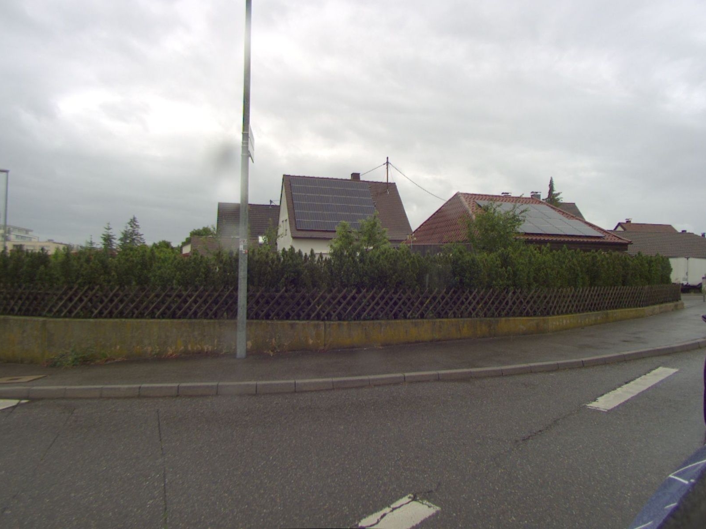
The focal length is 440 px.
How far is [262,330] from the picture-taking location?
7676mm

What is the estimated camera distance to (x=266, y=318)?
781cm

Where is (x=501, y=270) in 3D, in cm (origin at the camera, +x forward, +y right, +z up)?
(930, 308, -11)

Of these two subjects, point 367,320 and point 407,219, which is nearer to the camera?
point 367,320

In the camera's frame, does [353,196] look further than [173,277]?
Yes

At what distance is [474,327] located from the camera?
884cm

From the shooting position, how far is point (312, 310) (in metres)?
8.34

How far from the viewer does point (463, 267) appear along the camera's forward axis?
8831 millimetres

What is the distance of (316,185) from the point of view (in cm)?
3335

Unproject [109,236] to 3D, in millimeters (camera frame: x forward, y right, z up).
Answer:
(38122, -21770, 2462)

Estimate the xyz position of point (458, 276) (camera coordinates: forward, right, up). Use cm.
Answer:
(878, 208, -22)

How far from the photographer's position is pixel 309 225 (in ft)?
99.8

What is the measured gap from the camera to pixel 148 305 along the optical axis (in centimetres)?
768

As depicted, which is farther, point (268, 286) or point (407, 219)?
point (407, 219)

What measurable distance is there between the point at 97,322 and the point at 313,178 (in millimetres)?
27228

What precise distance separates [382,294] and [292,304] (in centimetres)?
167

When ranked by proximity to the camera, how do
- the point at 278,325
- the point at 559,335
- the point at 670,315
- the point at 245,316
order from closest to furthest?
the point at 245,316 → the point at 278,325 → the point at 559,335 → the point at 670,315

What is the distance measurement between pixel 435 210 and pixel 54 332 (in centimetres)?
1914

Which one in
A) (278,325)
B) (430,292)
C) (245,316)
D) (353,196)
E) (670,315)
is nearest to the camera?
(245,316)

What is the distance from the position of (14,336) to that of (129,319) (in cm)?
218

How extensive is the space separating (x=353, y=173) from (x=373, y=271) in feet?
90.8

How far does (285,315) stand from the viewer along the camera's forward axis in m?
7.82

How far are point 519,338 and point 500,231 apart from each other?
5785mm
